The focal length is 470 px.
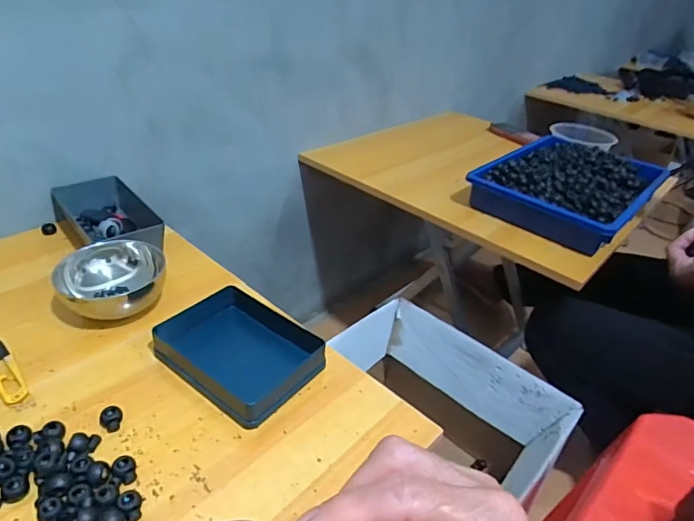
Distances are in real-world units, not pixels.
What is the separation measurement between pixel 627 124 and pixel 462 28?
2.970 ft

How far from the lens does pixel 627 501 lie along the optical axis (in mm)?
423

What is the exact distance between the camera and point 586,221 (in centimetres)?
68.9

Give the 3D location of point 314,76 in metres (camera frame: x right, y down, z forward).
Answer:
(-0.063, -0.355, 0.901)

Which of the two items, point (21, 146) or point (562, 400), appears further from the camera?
point (562, 400)

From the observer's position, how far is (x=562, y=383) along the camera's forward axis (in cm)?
79.5

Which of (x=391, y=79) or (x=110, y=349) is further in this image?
(x=391, y=79)

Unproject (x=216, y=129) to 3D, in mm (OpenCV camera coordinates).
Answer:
(-222, -224, 798)

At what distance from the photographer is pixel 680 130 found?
155.1cm

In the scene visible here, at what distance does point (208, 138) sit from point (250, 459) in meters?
0.570

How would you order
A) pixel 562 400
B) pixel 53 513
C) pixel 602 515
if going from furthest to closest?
pixel 562 400
pixel 602 515
pixel 53 513

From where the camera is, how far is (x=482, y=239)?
0.743 m

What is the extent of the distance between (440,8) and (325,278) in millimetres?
712

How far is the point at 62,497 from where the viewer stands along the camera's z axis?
1.115 feet

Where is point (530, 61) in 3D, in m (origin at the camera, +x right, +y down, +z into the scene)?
(0.621, -0.673, 1.580)

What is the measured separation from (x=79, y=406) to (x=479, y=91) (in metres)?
1.348

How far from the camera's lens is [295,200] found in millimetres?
1027

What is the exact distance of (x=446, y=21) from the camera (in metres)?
1.150

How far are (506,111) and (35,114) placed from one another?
1388 millimetres

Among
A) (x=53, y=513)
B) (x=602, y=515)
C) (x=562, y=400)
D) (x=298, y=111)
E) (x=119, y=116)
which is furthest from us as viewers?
(x=298, y=111)

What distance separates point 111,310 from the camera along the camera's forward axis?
1.643 ft

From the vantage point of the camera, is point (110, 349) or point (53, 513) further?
point (110, 349)

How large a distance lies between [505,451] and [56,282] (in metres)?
0.844
